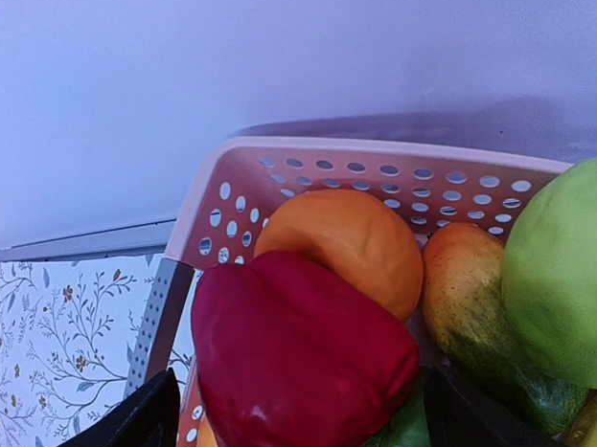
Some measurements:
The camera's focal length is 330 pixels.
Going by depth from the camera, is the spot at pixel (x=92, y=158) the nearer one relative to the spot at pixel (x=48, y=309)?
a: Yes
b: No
a

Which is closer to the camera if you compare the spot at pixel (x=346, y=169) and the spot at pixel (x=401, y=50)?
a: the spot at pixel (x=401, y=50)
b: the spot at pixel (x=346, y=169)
a

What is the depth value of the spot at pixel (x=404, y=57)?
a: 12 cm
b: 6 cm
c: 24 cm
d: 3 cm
a

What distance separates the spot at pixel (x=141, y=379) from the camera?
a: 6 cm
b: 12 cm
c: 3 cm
b

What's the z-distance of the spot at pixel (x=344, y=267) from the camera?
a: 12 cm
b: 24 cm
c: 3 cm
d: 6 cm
a

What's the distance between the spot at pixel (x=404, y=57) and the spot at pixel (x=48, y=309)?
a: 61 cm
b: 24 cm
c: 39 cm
c

